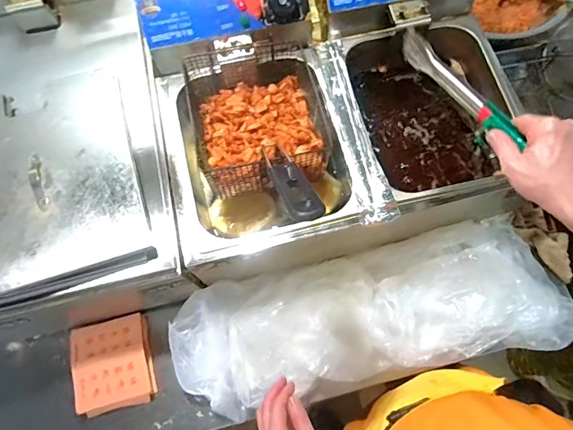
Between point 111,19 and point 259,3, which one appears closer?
point 259,3

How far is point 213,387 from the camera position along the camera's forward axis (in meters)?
0.659

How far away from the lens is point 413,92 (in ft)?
2.508

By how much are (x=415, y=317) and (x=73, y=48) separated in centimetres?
74.8

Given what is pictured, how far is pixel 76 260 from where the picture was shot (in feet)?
1.870

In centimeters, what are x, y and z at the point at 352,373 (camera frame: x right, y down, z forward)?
(10.6, 25.6, 64.8)

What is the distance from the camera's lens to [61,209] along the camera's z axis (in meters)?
0.588

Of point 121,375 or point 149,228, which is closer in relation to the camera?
point 149,228

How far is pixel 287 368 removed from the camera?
659mm

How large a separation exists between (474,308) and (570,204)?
1.051ft

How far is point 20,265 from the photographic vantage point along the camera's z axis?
1.847 feet

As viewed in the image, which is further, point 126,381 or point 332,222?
point 126,381

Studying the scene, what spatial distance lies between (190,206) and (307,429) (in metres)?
0.352

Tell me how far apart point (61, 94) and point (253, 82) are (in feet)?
0.991

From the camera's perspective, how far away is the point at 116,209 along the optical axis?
591 mm

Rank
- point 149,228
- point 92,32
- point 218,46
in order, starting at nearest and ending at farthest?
point 149,228 → point 218,46 → point 92,32

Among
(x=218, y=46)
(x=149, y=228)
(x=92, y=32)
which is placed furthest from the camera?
(x=92, y=32)

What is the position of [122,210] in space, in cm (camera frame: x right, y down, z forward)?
(-22.7, -0.5, 59.0)

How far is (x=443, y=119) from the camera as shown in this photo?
0.737m

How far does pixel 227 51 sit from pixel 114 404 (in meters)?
0.593

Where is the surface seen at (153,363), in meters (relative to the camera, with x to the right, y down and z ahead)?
(-0.225, 0.254, 0.707)

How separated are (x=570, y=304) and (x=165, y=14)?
79.6 centimetres

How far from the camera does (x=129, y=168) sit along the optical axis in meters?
0.615
